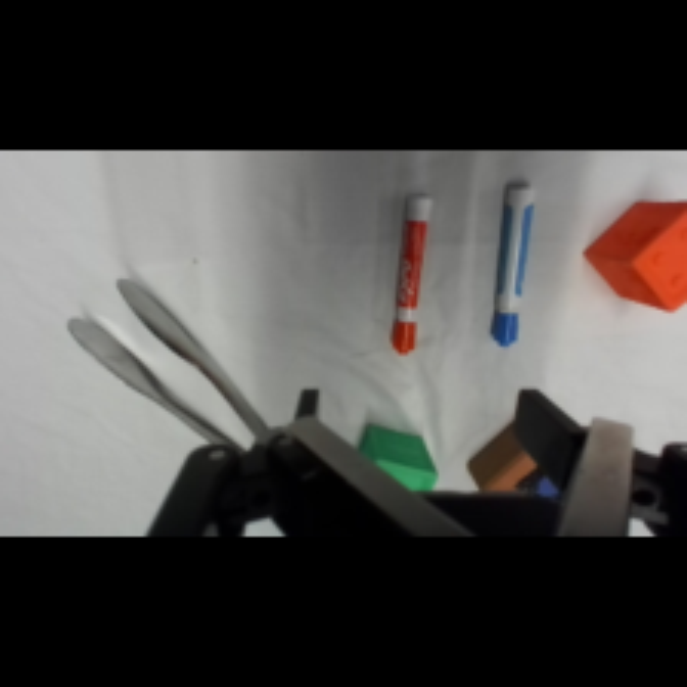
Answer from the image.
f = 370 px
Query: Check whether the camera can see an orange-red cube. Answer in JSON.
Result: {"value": true}
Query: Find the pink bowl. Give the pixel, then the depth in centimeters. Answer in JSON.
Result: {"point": null, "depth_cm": null}
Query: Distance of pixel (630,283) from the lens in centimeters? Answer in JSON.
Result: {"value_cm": 28.4}
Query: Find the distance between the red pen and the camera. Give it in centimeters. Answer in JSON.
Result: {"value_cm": 28.8}
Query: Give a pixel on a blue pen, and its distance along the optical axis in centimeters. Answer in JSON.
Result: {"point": [510, 265], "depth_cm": 29.0}
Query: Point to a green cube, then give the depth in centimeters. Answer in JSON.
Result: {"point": [400, 455], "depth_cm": 31.7}
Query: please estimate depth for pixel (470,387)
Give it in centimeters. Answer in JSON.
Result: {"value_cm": 33.9}
